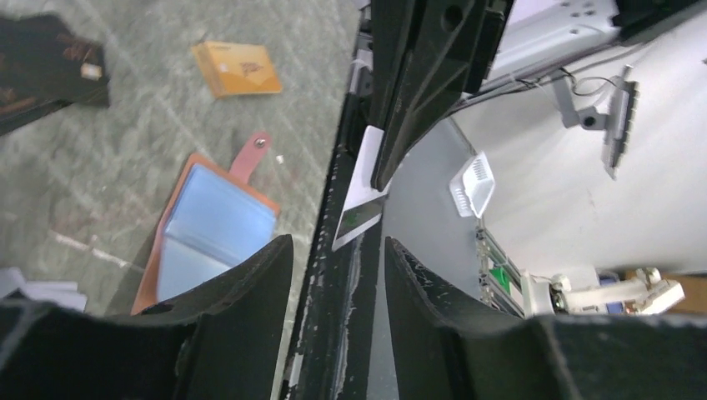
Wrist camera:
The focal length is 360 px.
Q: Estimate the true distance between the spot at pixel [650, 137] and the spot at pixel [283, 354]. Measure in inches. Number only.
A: 55.3
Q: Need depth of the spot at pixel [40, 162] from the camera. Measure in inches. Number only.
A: 9.1
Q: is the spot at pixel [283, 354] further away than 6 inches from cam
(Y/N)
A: Y
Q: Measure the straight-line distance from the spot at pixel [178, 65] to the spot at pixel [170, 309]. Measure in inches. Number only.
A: 12.8
